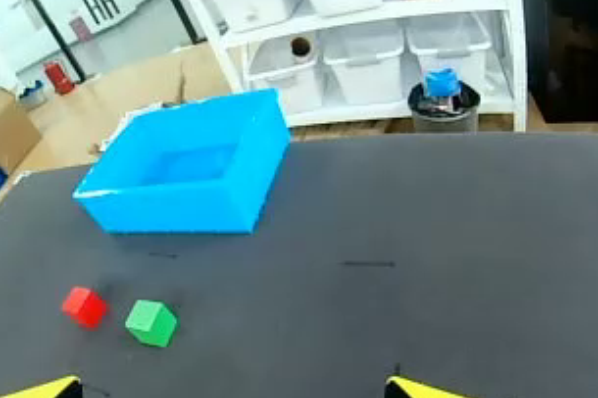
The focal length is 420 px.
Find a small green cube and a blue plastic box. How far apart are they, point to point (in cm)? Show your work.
Small green cube: at (149, 320), depth ≈ 34.8 cm
Blue plastic box: at (189, 169), depth ≈ 54.0 cm
Gap across the image ≈ 16.3 cm
Depth gap = 54.0 − 34.8 = 19.2 cm
Distance = √(gap across the image² + depth gap²) = √(16.3² + 19.2²) = 25.2 cm
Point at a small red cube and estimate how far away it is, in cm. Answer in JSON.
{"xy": [85, 306], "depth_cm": 39.9}
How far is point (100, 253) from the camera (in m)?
0.49
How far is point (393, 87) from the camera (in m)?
1.41
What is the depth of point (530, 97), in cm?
143.2
